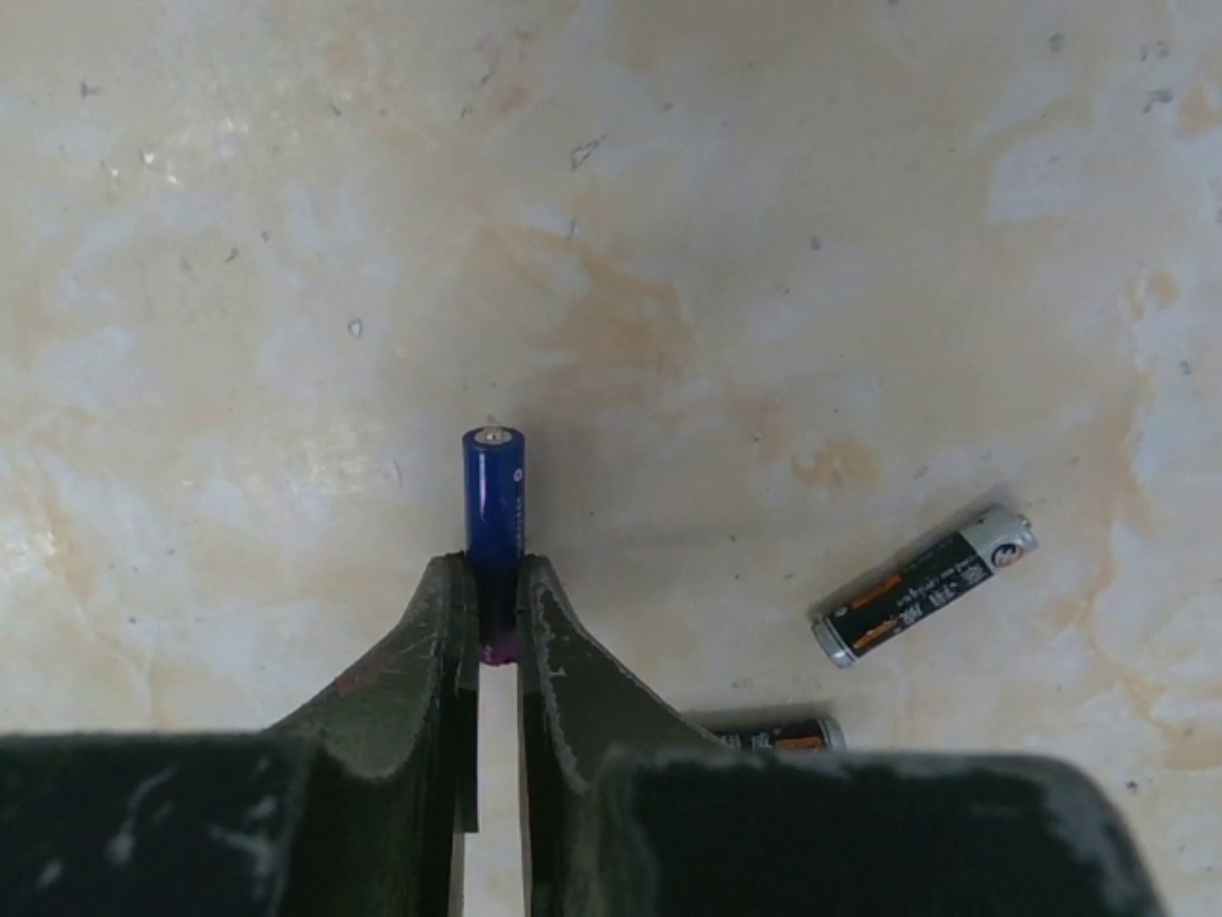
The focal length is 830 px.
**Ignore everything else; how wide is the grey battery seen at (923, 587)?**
about 13 millimetres

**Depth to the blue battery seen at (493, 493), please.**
about 137 millimetres

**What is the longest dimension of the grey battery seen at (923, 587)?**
about 43 millimetres

